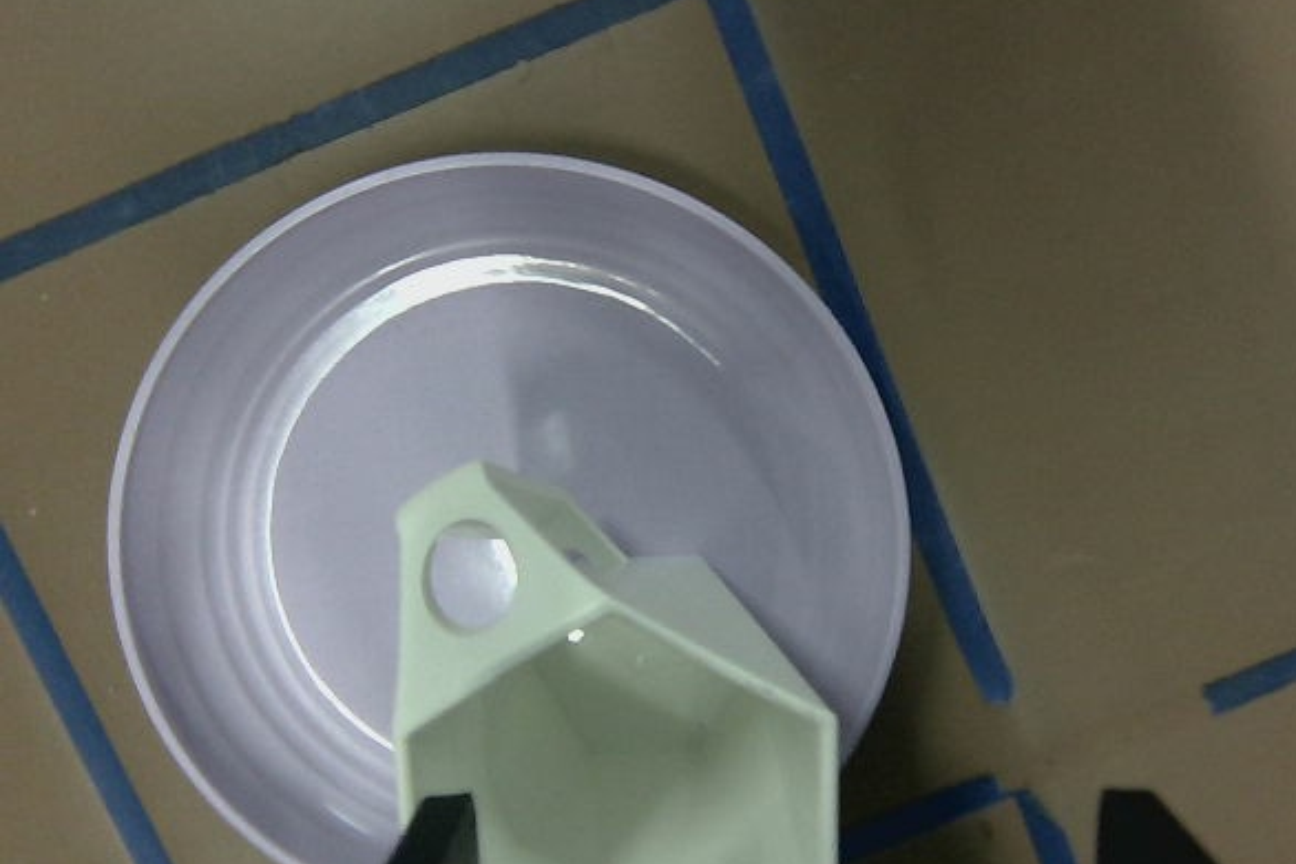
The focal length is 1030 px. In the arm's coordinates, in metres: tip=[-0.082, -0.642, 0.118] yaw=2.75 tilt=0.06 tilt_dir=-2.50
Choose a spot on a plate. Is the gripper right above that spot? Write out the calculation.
Plate: at (558, 321)
Spot straight below the gripper: (755, 643)
Gap right in the image: about -0.048 m
Gap up in the image: about 0.082 m
Image right, in the arm's axes = (cos(yaw), sin(yaw)) = (cos(2.75), sin(2.75)) = (-0.924, 0.382)
Image up, in the arm's axes = (-sin(yaw), cos(yaw)) = (-0.382, -0.924)
Move = gap right * image right + gap up * image up = -0.048 * (-0.924, 0.382) + 0.082 * (-0.382, -0.924) = (0.013, -0.094) m
New position = tip + move = (-0.082, -0.642) + (0.013, -0.094) = (-0.069, -0.736) m
Distance to move = sqrt(0.013^2 + (-0.094)^2) = 0.095 m
Lined up (within 0.02 m)? 0.095 >= 0.02, so no
